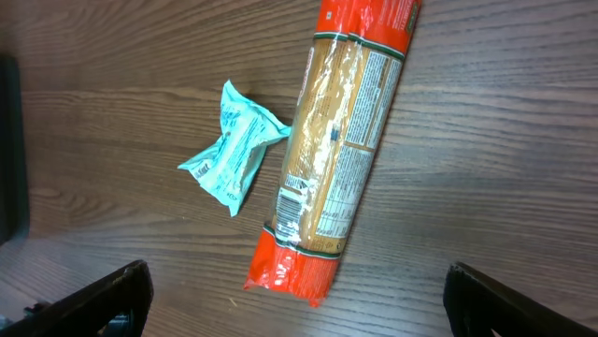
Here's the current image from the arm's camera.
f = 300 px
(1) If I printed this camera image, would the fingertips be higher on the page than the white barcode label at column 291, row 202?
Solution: No.
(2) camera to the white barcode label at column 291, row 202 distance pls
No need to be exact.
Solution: 264 millimeters.
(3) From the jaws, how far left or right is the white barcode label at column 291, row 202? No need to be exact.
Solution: Left 5 millimeters.
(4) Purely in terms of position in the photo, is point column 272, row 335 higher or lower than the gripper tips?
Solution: Lower.
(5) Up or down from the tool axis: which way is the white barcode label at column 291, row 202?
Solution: Down.
